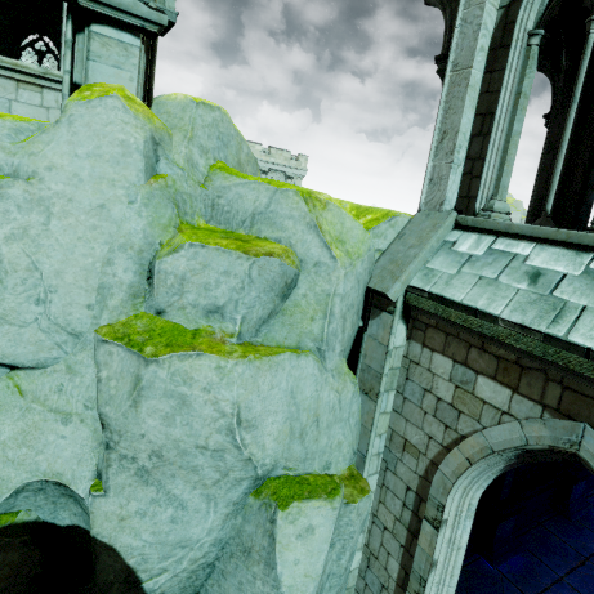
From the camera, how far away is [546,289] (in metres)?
4.79

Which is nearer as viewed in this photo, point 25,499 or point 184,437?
point 184,437

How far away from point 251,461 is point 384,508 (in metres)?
3.50

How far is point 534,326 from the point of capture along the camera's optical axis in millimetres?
4584

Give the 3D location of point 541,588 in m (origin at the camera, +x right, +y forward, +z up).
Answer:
(5.30, 8.61, -6.26)

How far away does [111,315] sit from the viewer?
17.9 feet

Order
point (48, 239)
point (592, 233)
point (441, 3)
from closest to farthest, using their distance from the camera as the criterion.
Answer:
point (592, 233) → point (48, 239) → point (441, 3)

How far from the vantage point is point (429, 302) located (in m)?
6.07

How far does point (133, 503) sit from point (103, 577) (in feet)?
3.71

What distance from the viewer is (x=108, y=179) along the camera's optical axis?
5.41 meters

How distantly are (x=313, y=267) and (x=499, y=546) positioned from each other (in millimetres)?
8385

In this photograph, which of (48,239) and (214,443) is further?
(48,239)

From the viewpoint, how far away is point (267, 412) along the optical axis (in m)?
5.06

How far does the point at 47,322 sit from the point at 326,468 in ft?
13.7

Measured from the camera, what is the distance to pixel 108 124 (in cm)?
536

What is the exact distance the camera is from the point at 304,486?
16.7 ft

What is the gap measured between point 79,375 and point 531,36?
7788 mm

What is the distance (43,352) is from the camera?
5533mm

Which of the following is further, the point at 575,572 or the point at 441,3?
the point at 575,572

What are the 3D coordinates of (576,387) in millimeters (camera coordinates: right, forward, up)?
(3170, 4379, -1018)

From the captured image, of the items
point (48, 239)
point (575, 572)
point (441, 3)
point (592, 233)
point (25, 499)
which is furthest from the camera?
point (575, 572)

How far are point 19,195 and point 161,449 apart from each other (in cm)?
342

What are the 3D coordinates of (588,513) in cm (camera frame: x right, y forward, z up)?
(828, 1109, -612)
